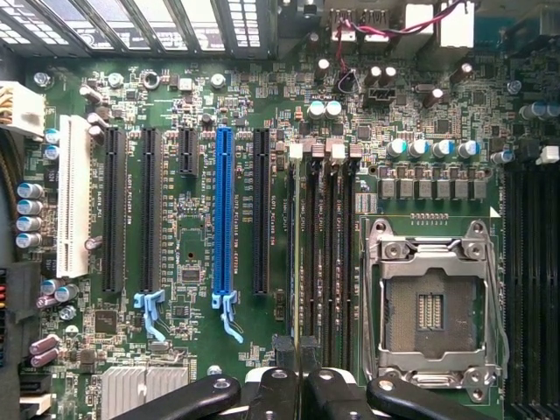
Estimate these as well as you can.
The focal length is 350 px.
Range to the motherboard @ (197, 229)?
around 0.195 m
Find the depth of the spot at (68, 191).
around 0.183 m
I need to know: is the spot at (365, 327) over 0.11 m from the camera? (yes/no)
yes
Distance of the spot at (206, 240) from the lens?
around 0.195 m
